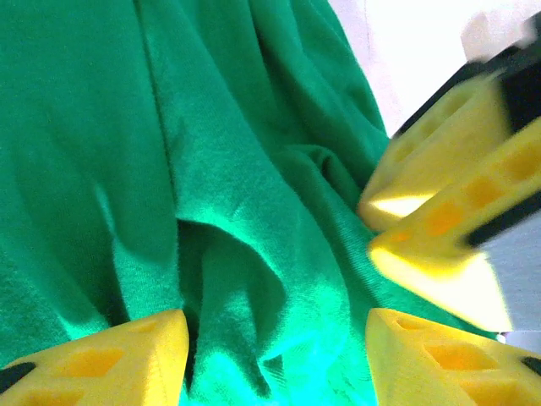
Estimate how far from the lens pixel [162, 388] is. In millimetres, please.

Roughly 76 millimetres.

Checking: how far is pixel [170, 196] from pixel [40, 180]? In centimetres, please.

About 4.2 centimetres apart.

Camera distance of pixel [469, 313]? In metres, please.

I'd say 0.093 metres.

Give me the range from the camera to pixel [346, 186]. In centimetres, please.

The depth is 13.9 centimetres.

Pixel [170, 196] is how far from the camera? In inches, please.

Estimated at 4.8 inches.

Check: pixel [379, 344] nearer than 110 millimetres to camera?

yes

